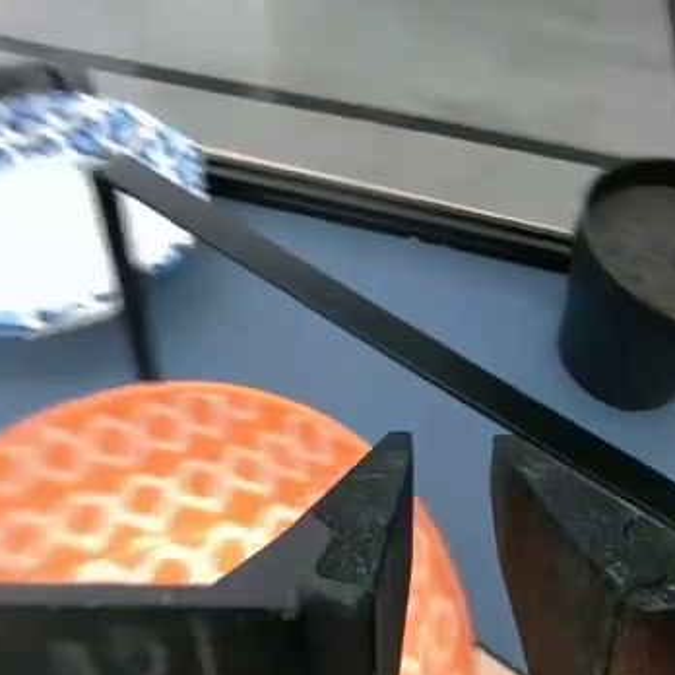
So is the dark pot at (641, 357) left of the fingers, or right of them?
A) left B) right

B) right

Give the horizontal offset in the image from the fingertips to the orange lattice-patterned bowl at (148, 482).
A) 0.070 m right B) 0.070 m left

B) 0.070 m left

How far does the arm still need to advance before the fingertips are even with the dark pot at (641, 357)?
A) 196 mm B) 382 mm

A) 196 mm

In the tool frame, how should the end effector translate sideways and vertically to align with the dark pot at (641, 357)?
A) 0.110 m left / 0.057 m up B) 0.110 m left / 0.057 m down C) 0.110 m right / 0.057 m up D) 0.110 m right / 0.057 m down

D) 0.110 m right / 0.057 m down

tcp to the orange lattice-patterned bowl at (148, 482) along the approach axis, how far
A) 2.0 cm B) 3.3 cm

B) 3.3 cm

